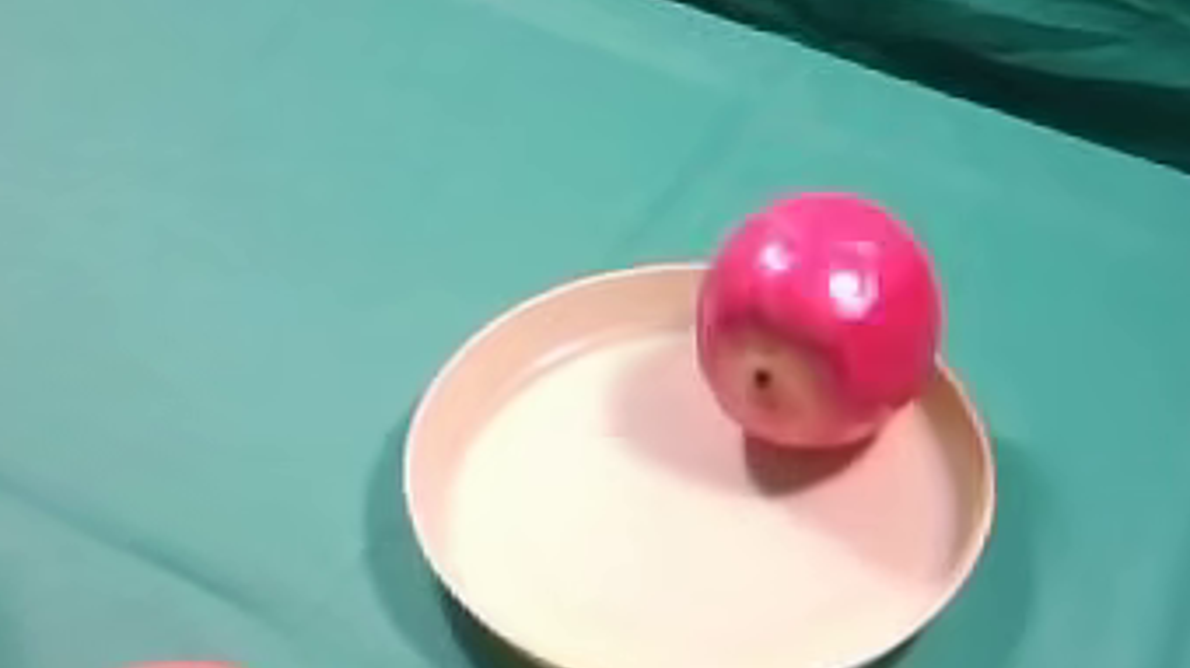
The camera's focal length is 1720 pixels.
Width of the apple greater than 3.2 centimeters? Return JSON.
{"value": true}
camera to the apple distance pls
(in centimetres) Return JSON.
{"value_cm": 49.4}
